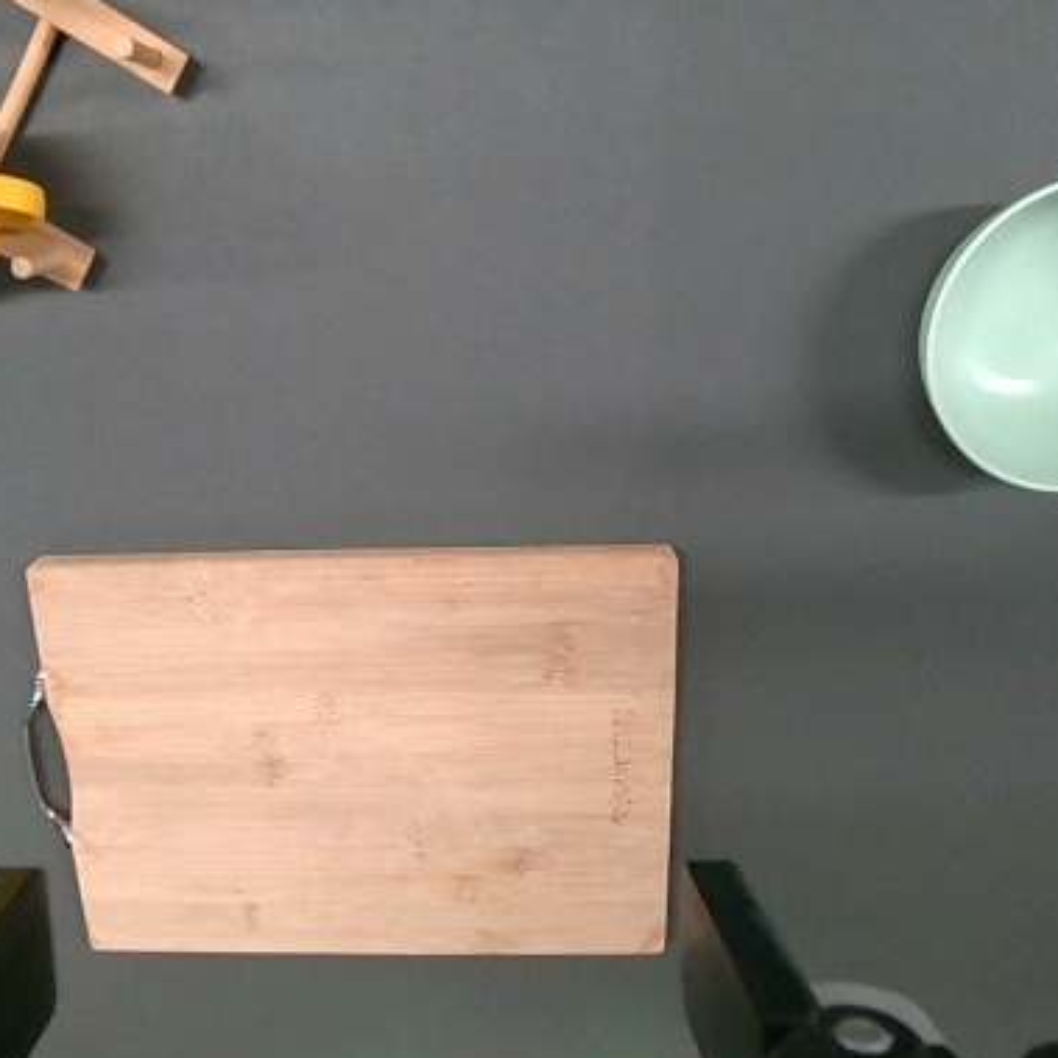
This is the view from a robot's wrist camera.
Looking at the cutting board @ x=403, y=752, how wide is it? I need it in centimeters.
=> about 32.7 centimeters
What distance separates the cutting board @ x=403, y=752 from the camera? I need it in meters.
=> about 0.572 meters
